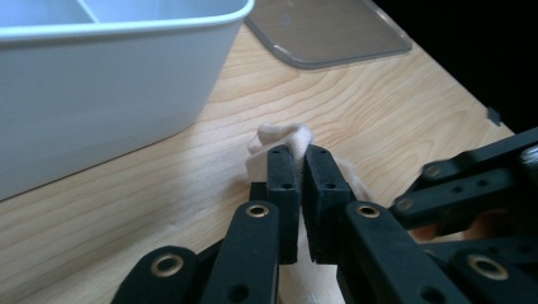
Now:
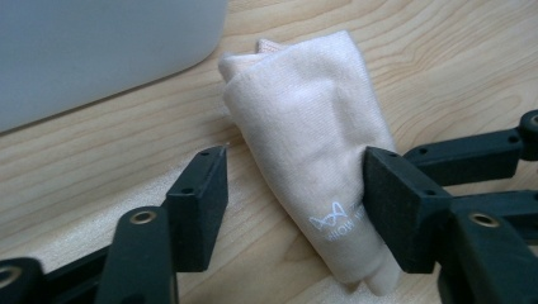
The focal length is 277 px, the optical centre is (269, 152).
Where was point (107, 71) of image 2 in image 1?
[114, 142]
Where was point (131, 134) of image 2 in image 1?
[128, 195]
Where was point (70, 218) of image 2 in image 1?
[78, 278]
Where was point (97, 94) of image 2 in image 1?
[98, 160]
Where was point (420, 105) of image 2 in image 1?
[353, 164]
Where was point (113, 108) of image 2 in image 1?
[110, 170]
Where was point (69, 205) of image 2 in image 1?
[75, 266]
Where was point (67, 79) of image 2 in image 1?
[82, 151]
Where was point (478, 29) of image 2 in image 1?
[388, 102]
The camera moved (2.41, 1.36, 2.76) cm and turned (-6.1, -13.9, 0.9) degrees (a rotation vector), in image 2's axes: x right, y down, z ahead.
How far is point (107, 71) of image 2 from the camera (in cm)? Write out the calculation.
Same point in image 1: (114, 142)
Lens distortion: small
Corrected for the turn = (114, 142) rotated by (6.1, 13.9, -0.9) degrees = (192, 116)
Disparity in x = 192 - 107 = 85 px
Pixels from centre = 192 - 269 = -77 px
Depth = (focal length · move right - pixels from centre · move ahead) / disparity = (277 · 2.41 - (-77) · 2.76) / 85 = (667.57 - (-212.52)) / 85 = 880.09 / 85 = 10.4 cm
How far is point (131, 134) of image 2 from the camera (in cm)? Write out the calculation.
Same point in image 1: (128, 195)
Lens distortion: small
Corrected for the turn = (128, 195) rotated by (6.1, 13.9, -0.9) degrees = (206, 164)
Disparity in x = 206 - 131 = 75 px
Pixels from centre = 206 - 269 = -63 px
Depth = (focal length · move right - pixels from centre · move ahead) / disparity = (277 · 2.41 - (-63) · 2.76) / 75 = (667.57 - (-173.88)) / 75 = 841.45 / 75 = 11.2 cm
